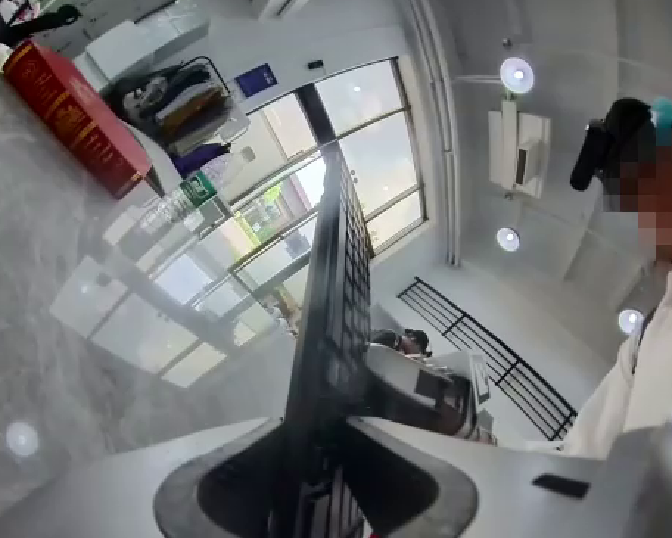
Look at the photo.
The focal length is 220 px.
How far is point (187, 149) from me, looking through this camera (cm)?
195.5 cm
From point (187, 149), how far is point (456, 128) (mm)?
4334 mm
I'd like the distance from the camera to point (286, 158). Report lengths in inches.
132.4 in
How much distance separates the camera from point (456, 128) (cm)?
376.2 cm
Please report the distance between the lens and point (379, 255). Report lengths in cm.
515.2 cm
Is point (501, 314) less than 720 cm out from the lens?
Yes
